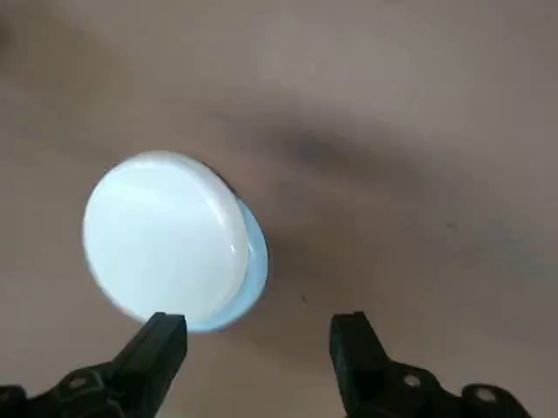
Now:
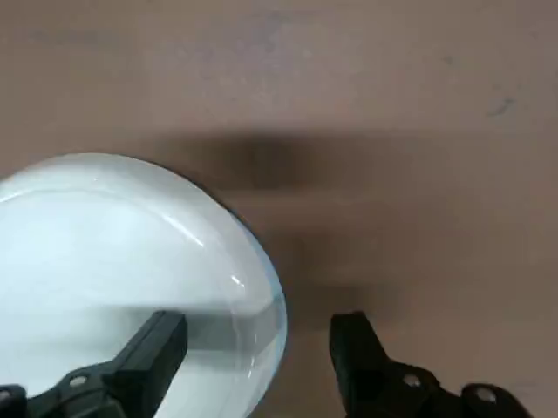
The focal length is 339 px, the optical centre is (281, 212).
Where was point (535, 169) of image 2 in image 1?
[420, 262]
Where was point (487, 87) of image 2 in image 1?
[407, 212]
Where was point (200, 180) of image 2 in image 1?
[247, 201]
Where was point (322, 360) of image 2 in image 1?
[274, 314]
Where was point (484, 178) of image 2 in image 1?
[391, 256]
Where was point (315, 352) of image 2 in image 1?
[272, 308]
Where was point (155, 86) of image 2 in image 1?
[243, 149]
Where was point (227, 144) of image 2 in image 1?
[267, 189]
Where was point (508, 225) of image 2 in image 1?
[397, 284]
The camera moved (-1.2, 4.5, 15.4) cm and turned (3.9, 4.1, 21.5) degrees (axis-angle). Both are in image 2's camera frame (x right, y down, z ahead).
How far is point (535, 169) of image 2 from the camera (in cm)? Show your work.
Same point in image 1: (420, 262)
Lens distortion: small
Without the rotation = (420, 262) rotated by (-3.9, -4.1, -21.5) degrees = (406, 234)
Disparity in x = 406 - 535 = -129 px
Pixels from centre = 406 - 281 = 125 px
Depth = (focal length * move right - pixels from centre * move ahead) / disparity = (339 * (-1.2) - 125 * 15.4) / (-129) = (-406.8 - 1925) / (-129) = -2331.8 / (-129) = 18.1 cm
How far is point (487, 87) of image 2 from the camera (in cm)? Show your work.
Same point in image 1: (407, 212)
Lens distortion: small
Without the rotation = (407, 212) rotated by (-3.9, -4.1, -21.5) degrees = (376, 194)
Disparity in x = 376 - 487 = -111 px
Pixels from centre = 376 - 281 = 95 px
Depth = (focal length * move right - pixels from centre * move ahead) / disparity = (339 * (-1.2) - 95 * 15.4) / (-111) = (-406.8 - 1463) / (-111) = -1869.8 / (-111) = 16.8 cm
